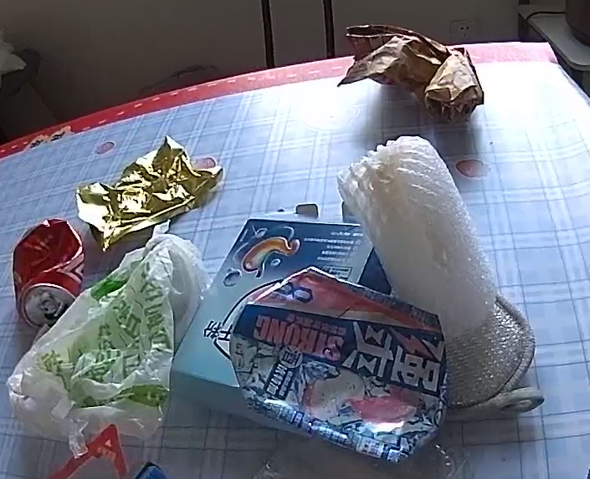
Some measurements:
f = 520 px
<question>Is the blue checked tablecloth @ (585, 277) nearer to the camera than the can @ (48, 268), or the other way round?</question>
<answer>the blue checked tablecloth</answer>
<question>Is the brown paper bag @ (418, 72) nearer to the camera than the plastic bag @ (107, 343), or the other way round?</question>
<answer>the plastic bag</answer>
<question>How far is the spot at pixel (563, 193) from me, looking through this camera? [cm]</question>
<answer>39.3 cm</answer>
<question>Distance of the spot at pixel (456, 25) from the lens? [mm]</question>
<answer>1395 mm</answer>
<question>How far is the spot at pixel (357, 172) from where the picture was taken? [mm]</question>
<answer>302 mm</answer>
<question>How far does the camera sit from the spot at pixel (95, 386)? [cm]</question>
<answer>29.4 cm</answer>
